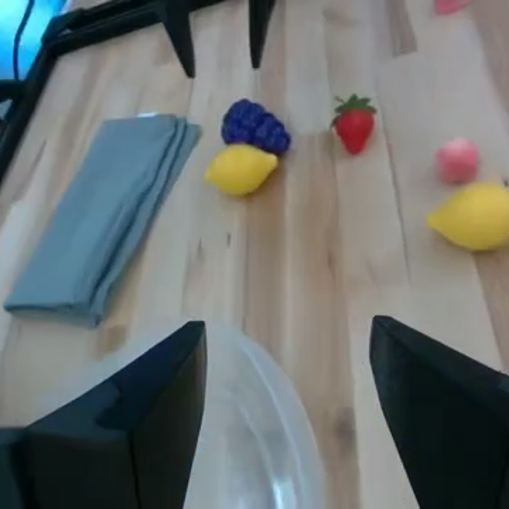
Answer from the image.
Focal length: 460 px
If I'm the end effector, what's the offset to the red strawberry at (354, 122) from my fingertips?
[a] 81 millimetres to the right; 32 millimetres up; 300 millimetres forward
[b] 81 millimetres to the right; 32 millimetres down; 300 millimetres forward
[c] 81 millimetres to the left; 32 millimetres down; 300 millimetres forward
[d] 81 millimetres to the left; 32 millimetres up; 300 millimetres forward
a
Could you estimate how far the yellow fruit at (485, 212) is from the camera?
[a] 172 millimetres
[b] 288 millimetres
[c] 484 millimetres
b
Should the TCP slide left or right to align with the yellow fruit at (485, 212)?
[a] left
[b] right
b
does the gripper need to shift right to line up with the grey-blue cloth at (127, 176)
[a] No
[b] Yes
a
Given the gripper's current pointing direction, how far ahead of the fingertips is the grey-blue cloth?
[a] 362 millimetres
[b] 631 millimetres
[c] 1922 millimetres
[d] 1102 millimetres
a
